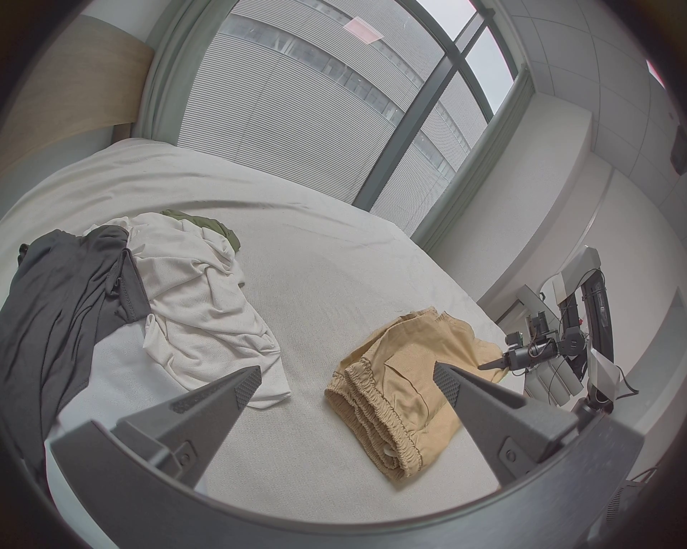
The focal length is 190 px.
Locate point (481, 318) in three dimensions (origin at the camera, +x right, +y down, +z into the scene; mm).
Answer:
(701, 223, 791)

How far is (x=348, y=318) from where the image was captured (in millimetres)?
340

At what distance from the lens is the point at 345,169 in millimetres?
1257

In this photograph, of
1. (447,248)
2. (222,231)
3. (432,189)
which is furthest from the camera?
(447,248)

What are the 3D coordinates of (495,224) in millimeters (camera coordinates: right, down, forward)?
(1546, -510, 1516)

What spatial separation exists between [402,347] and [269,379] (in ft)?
0.735

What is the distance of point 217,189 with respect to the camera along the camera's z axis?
0.454m

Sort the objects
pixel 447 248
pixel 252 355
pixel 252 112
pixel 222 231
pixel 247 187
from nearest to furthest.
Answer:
pixel 252 355 → pixel 222 231 → pixel 247 187 → pixel 252 112 → pixel 447 248

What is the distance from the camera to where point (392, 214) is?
1.607 metres

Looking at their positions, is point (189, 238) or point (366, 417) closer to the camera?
point (366, 417)

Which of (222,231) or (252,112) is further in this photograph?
(252,112)

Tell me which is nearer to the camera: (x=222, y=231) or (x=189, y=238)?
(x=189, y=238)

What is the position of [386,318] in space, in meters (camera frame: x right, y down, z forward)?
(0.095, 0.096, 0.396)

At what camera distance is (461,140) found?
4.265 ft

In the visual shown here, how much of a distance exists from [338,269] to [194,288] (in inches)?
12.71

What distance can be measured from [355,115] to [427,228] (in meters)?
1.189

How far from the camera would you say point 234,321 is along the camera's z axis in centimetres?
19.2

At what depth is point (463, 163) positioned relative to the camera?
1437 mm

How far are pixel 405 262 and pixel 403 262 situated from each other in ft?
0.072

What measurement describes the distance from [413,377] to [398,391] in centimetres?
4.5

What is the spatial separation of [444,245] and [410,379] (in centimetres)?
203.7

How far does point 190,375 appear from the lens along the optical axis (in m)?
0.130

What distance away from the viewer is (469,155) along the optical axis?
4.496 feet
